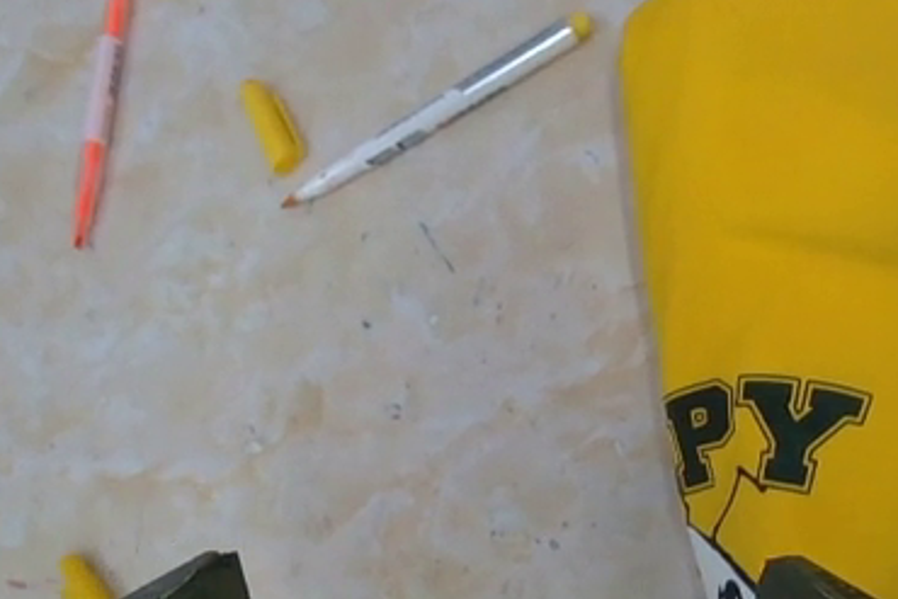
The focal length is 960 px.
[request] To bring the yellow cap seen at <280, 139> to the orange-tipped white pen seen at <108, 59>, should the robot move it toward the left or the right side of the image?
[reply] Left.
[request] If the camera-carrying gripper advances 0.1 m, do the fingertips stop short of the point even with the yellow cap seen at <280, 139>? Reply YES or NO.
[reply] YES.
